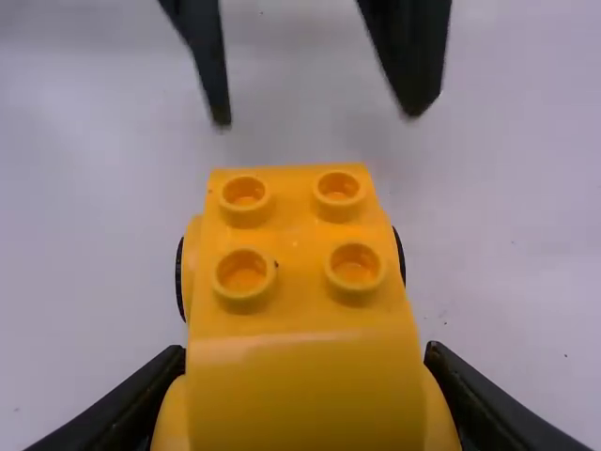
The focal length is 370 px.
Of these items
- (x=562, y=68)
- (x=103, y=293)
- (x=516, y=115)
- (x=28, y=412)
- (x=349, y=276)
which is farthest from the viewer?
(x=562, y=68)

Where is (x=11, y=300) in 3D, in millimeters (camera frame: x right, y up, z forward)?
(-98, -24, 124)

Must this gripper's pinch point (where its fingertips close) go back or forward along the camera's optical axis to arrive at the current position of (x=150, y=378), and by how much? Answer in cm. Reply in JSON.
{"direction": "back", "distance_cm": 2.0}

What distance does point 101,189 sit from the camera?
15.8 centimetres

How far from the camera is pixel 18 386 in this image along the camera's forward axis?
10.5 centimetres

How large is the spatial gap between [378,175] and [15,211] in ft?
0.502

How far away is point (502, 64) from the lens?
0.227 metres

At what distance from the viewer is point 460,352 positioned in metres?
0.110

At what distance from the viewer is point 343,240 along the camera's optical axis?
0.067m

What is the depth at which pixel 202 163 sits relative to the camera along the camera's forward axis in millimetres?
168

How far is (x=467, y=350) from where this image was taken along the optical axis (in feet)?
0.363

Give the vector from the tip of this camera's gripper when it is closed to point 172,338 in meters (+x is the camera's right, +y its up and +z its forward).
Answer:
(-0.041, 0.001, 0.019)

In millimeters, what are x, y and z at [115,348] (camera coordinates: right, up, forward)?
(-57, -36, 112)

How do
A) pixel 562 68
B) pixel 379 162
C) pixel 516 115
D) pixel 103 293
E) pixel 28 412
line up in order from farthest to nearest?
1. pixel 562 68
2. pixel 516 115
3. pixel 379 162
4. pixel 103 293
5. pixel 28 412

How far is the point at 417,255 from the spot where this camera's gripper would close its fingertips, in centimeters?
6.2

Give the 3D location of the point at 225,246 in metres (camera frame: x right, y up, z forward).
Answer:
(-0.014, -0.003, 0.066)

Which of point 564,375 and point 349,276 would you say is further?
point 564,375

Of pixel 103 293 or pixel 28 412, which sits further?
pixel 103 293

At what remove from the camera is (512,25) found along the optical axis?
0.264 meters

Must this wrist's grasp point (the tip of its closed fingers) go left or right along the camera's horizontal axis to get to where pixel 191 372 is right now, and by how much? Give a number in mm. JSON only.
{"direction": "left", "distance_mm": 17}

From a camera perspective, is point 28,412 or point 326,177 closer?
point 326,177

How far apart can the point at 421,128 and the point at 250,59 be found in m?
0.120

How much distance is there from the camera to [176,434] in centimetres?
6.6

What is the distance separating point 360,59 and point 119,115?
146 mm

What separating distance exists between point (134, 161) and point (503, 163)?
0.169 meters

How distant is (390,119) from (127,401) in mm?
170

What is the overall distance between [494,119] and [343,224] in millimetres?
159
